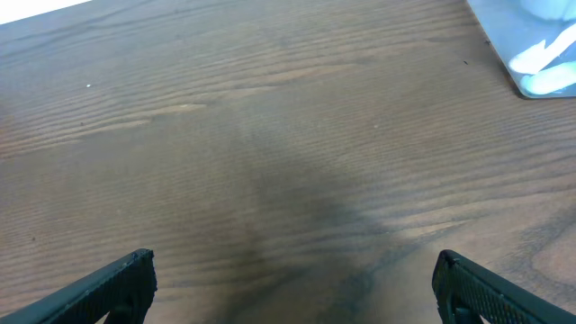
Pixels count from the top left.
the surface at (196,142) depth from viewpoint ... 273 mm
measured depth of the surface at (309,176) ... 234 mm
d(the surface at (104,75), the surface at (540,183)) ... 454 mm
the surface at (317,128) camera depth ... 261 mm
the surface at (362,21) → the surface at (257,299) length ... 316 mm
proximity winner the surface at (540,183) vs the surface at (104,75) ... The surface at (540,183)
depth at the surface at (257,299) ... 188 mm
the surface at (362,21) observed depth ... 342 mm
